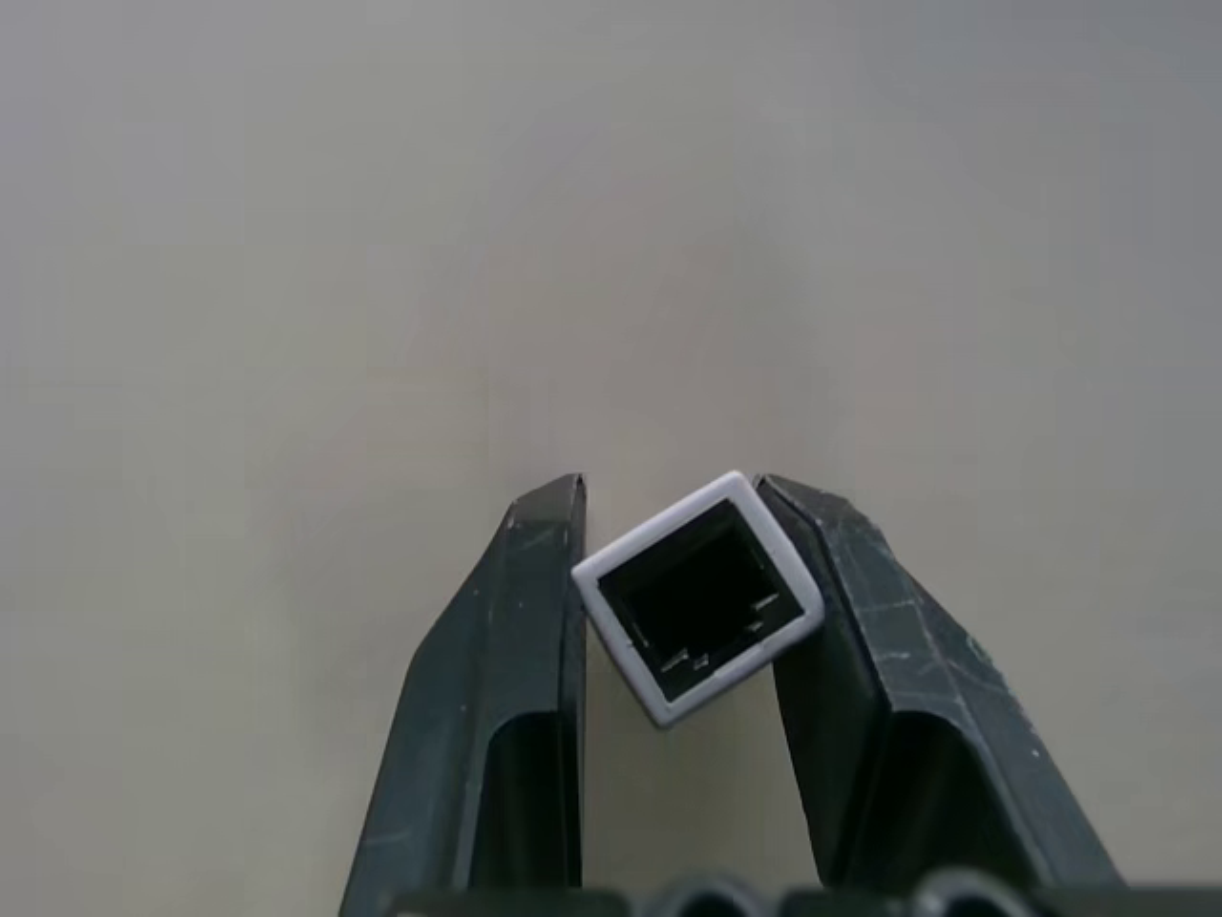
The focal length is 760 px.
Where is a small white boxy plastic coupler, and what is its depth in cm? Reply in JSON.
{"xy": [697, 597], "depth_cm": 7.8}
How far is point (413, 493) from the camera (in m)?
0.110
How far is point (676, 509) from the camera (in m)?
0.079
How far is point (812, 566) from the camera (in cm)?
8.1
